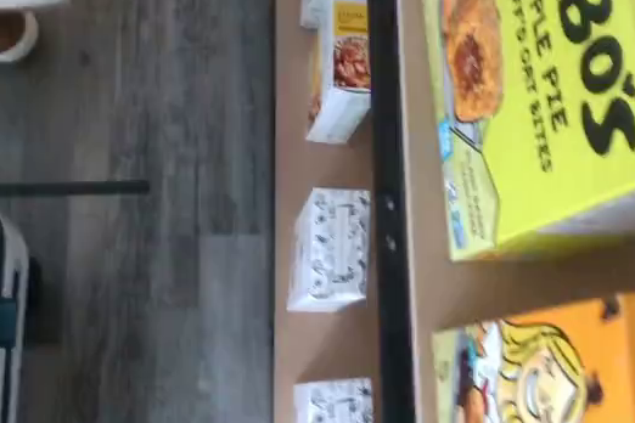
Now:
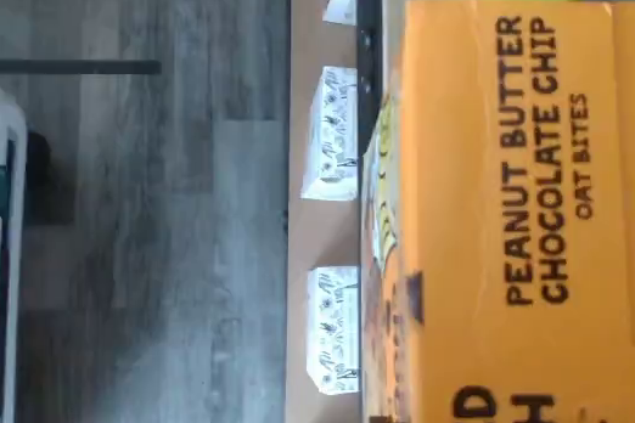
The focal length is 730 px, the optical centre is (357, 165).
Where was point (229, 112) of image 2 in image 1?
[215, 227]
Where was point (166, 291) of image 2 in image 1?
[152, 409]
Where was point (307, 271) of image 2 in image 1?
[294, 384]
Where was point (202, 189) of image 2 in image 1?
[189, 304]
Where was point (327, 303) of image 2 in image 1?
[320, 419]
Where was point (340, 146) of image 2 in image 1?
[330, 263]
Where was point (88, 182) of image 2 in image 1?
[76, 302]
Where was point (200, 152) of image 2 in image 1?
[186, 268]
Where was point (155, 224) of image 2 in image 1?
[141, 341]
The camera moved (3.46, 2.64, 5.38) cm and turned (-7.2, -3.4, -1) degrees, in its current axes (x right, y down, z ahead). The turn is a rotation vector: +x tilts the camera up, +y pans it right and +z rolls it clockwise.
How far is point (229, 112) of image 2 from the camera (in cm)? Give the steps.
Match in image 1: (215, 227)
Lens distortion: small
Corrected for the turn = (215, 227) rotated by (7.2, 3.4, 1) degrees = (260, 133)
Disparity in x = 260 − 229 = 31 px
Pixels from centre = 260 − 357 = -97 px
Depth = (focal length × move right − pixels from centre × move ahead) ÷ disparity = (730 × 3.46 − (-97) × 5.38) ÷ 31 = (2525.8 − (-521.86)) ÷ 31 = 3047.66 ÷ 31 = 98.3 cm
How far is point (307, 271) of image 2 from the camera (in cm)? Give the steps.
Match in image 1: (294, 384)
Lens distortion: small
Corrected for the turn = (294, 384) rotated by (7.2, 3.4, 1) degrees = (336, 286)
Disparity in x = 336 − 307 = 29 px
Pixels from centre = 336 − 357 = -21 px
Depth = (focal length × move right − pixels from centre × move ahead) ÷ disparity = (730 × 3.46 − (-21) × 5.38) ÷ 29 = (2525.8 − (-112.98)) ÷ 29 = 2638.78 ÷ 29 = 91.0 cm
